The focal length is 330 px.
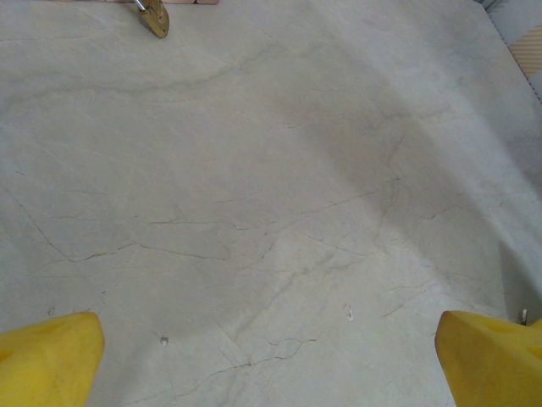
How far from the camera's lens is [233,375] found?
199 millimetres

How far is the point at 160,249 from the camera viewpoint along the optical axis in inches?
8.27

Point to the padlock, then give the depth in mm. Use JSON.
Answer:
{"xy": [156, 17], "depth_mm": 263}

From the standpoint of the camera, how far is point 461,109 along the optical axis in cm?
47.1

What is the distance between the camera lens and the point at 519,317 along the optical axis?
1.112 feet

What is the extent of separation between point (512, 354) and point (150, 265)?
0.183 meters

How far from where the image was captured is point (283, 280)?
0.239 metres

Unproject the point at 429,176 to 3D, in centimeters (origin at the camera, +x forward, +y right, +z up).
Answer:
(37.0, 18.3, 3.1)

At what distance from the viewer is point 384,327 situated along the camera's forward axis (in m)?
0.261

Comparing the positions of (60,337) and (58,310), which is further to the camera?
(58,310)

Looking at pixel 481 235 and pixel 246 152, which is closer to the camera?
pixel 246 152

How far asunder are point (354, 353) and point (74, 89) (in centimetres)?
27.2

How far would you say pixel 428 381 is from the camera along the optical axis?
0.258m

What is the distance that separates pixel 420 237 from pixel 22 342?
12.67 inches

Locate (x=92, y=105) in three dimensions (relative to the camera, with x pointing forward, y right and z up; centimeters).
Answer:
(23.0, -12.1, 6.9)

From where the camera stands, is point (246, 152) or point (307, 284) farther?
point (246, 152)

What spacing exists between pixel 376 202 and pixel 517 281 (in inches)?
7.87

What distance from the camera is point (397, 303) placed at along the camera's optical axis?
27.6 cm
